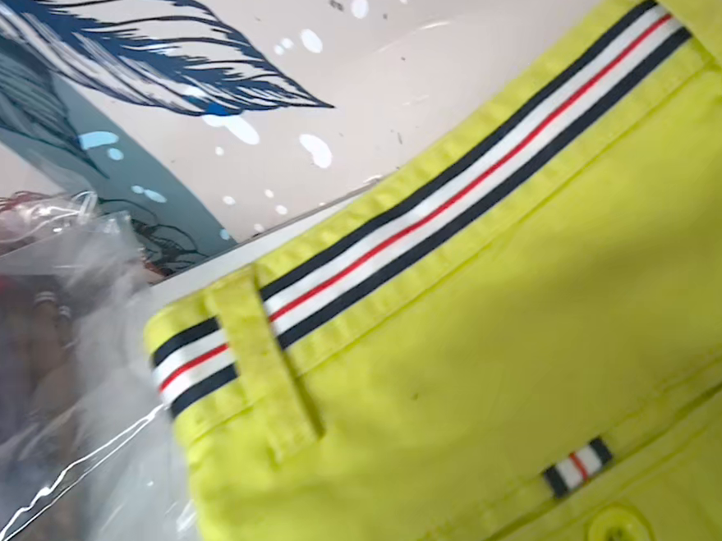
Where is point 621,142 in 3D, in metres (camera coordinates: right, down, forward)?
(0.075, -0.034, 0.153)

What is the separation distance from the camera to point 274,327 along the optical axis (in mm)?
168

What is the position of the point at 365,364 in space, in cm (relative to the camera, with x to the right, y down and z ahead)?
(0.2, 2.6, 16.3)

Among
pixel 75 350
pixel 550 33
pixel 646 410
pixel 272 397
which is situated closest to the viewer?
pixel 646 410

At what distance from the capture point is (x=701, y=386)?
0.14 m

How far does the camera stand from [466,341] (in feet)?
0.52

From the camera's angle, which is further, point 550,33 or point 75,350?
point 75,350

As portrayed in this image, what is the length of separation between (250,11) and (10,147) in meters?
0.22

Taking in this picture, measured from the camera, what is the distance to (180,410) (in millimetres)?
170

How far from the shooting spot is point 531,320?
0.506ft

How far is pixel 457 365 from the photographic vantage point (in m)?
0.16

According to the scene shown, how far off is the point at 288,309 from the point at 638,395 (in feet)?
0.34

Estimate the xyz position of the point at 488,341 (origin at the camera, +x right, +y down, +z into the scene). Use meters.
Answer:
(0.038, 0.019, 0.156)

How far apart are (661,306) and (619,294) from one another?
0.037 feet

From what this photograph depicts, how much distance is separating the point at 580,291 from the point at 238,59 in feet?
0.99

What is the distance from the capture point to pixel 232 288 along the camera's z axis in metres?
0.17

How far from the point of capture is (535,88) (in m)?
0.17

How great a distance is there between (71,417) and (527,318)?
0.30 m

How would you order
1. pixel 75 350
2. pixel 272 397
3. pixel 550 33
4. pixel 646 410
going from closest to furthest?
pixel 646 410
pixel 272 397
pixel 550 33
pixel 75 350

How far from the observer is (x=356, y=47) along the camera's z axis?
1.208 ft

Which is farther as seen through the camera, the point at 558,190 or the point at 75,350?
the point at 75,350

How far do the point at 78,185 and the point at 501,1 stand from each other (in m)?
0.35

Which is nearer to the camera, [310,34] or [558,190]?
[558,190]
